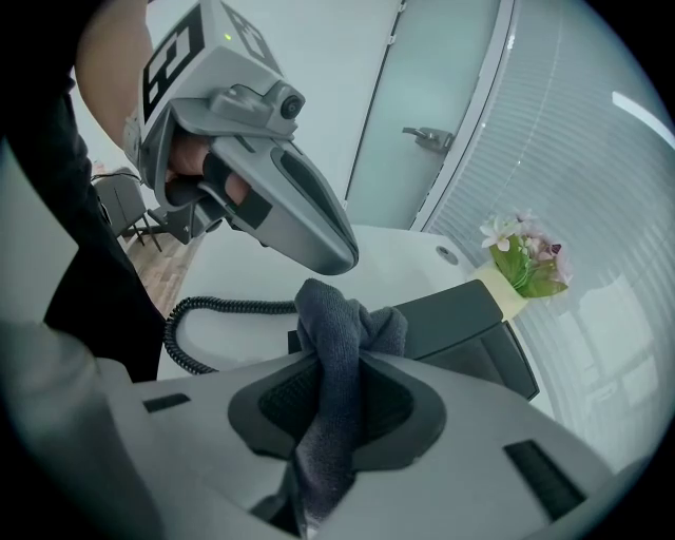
Does the surface at (480, 289) sit beyond the 210 mm mark from the camera?
A: No
B: Yes
-> A
Relative to the camera, is the dark grey cloth located at (340, 328) farther off than the surface at (223, 184)?
A: No
B: Yes
-> B
distance the surface at (277, 166) and the dark grey cloth located at (340, 328)
A: 219 mm
B: 467 mm
C: 103 mm
D: 48 mm
-> C
depth from camera for the surface at (383, 141)
A: 2026 mm
B: 1259 mm
C: 782 mm
D: 486 mm
-> C
Is the surface at (434, 276) or the surface at (250, 216) the nearer one?
A: the surface at (434, 276)
B: the surface at (250, 216)
-> B
How much distance separates the camera from the surface at (407, 363)?
A: 76 mm
B: 24 mm
C: 43 mm
D: 135 mm
-> A
